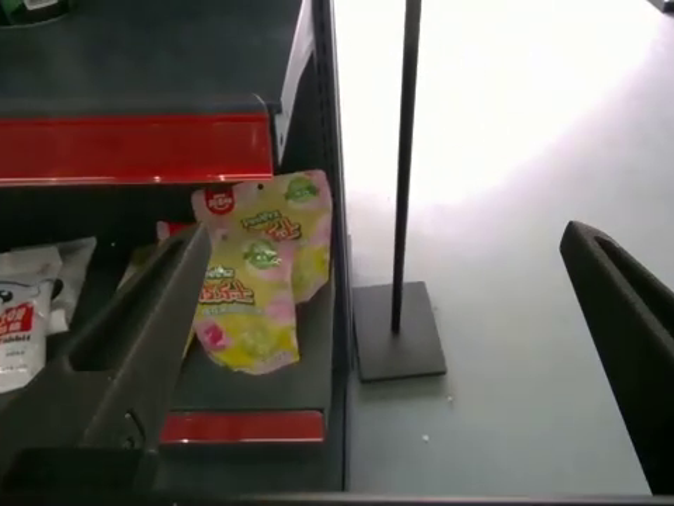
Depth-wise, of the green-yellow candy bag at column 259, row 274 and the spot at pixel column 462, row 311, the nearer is the green-yellow candy bag at column 259, row 274.
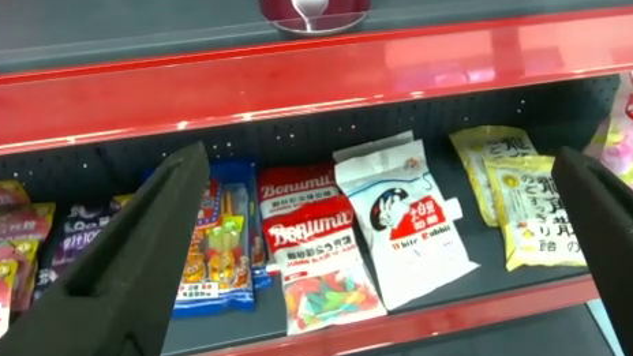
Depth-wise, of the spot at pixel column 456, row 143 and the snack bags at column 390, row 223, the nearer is the snack bags at column 390, row 223.
